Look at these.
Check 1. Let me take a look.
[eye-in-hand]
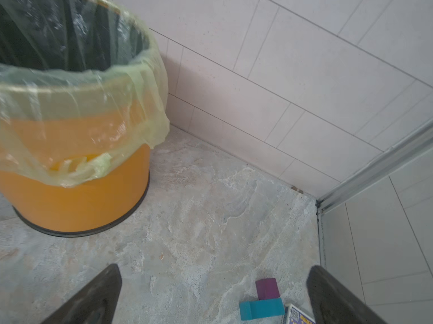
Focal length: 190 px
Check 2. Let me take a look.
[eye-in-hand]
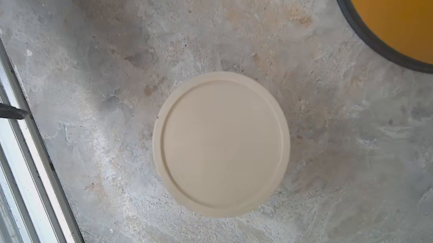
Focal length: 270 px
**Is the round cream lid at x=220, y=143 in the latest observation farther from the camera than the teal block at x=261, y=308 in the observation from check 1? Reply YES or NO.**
NO

